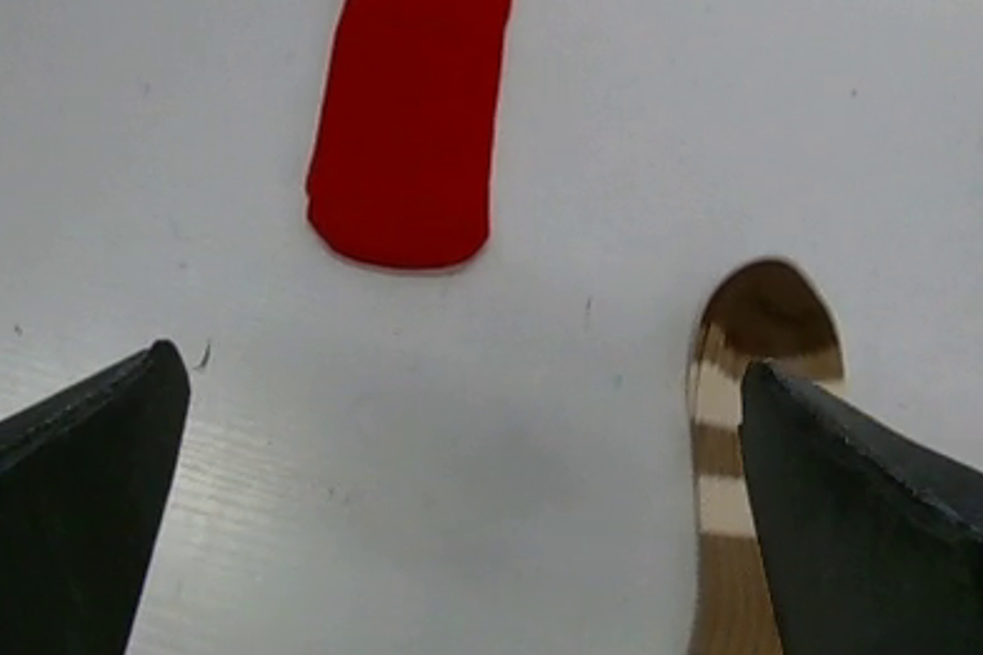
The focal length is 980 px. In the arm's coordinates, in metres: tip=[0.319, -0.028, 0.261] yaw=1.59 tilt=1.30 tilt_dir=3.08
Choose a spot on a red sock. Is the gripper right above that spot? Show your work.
Red sock: pixel (398, 178)
Going straight down, the gripper lands at: (290, 553)
Gap right in the picture ≈ 0.030 m
Gap up in the picture ≈ 0.159 m
Picture right, in the arm's axes = (cos(yaw), sin(yaw)) = (cos(1.59), sin(1.59)) = (-0.019, 1.000)
Picture up, in the arm's axes = (-sin(yaw), cos(yaw)) = (-1.000, -0.019)
Move = gap right * picture right + gap up * picture up = 0.030 * (-0.019, 1.000) + 0.159 * (-1.000, -0.019) = (-0.160, 0.027) m
Target = tip + move = (0.319, -0.028) + (-0.160, 0.027) = (0.159, -0.001) m
Length of the move = sqrt((-0.160)^2 + 0.027^2) = 0.162 m
Lined up (within 0.02 m)? 0.162 >= 0.02, so no
